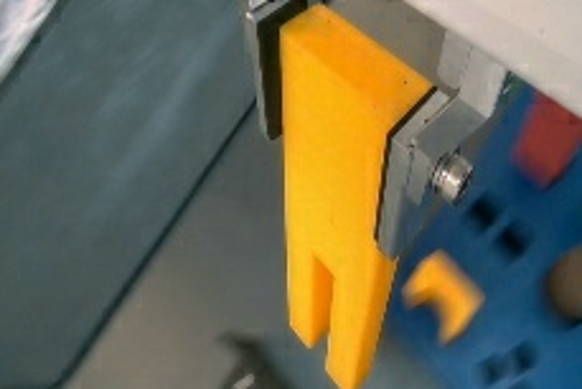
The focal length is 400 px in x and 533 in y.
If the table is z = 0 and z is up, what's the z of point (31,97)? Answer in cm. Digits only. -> 13.0
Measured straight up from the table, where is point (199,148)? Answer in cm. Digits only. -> 2.0
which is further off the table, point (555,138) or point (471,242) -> point (555,138)
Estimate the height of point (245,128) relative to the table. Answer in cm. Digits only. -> 0.0
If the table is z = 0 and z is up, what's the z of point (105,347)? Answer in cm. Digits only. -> 0.0
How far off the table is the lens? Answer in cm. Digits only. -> 43.4
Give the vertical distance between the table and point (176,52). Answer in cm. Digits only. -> 7.2
